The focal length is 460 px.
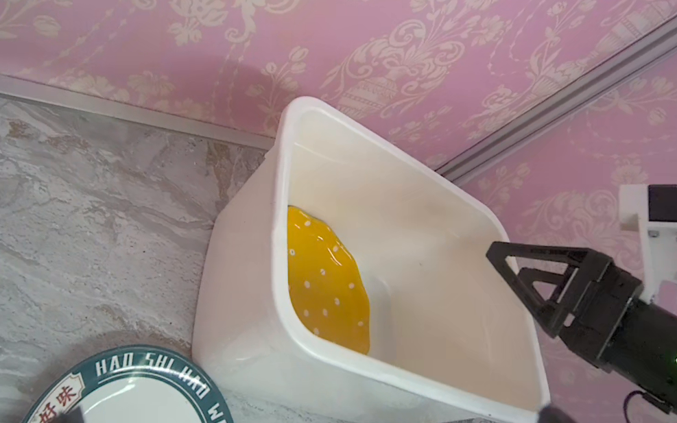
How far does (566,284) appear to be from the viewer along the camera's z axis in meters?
0.355

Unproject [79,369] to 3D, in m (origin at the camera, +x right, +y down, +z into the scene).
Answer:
(-0.205, 0.115, 0.360)

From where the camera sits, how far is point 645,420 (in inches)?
27.53

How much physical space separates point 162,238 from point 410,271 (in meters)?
0.333

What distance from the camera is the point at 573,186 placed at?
2.556 feet

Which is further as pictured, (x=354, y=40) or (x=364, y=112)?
(x=364, y=112)

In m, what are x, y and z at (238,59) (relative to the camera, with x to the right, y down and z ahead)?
(-0.116, -0.164, 0.509)

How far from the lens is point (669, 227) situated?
373 mm

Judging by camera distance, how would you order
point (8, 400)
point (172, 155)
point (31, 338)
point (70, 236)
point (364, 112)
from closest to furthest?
point (8, 400), point (31, 338), point (70, 236), point (172, 155), point (364, 112)

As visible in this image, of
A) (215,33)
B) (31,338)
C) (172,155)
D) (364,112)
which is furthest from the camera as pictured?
(364,112)

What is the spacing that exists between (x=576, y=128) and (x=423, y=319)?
41.5 cm

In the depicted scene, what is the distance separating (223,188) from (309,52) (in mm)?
184

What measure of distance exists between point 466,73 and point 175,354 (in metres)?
0.510

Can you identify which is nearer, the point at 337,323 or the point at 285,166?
the point at 285,166

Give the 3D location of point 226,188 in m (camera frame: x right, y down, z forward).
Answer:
(-0.138, -0.028, 0.553)

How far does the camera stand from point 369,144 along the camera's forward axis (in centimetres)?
47.6

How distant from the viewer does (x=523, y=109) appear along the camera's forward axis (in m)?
0.797

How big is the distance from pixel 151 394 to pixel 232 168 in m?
0.263

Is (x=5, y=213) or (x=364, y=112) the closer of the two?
(x=5, y=213)

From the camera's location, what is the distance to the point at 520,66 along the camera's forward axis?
0.676m

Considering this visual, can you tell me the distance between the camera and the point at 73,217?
1.363ft

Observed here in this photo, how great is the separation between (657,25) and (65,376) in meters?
0.828

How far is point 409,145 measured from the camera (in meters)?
0.803
